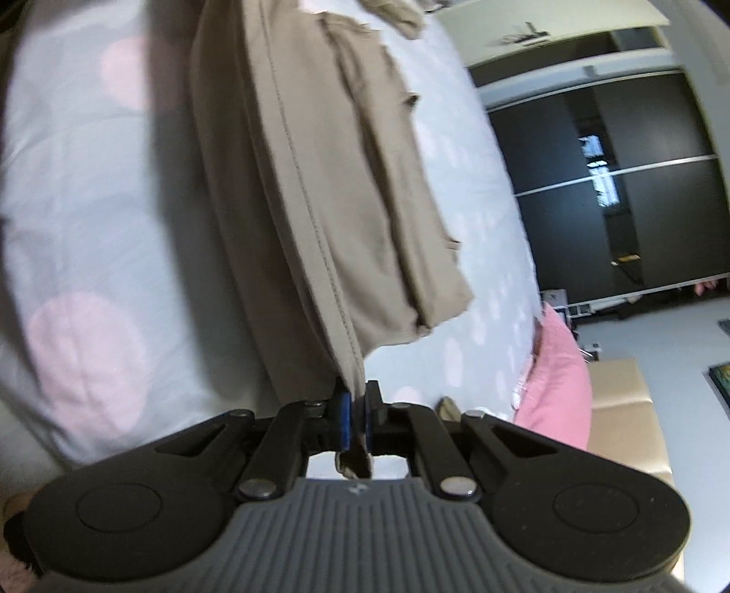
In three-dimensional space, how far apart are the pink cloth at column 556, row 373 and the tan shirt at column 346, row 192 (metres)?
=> Close to 0.931 m.
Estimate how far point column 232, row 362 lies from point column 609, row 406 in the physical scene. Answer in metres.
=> Around 1.568 m, point to point.
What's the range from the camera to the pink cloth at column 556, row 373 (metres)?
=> It's about 0.913 m away.
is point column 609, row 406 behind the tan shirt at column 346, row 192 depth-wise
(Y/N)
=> Y.
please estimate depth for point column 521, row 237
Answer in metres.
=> I'd estimate 1.344 m.
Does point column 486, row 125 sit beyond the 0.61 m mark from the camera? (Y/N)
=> Y.
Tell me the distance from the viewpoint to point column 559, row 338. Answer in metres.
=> 1.088 m from the camera.
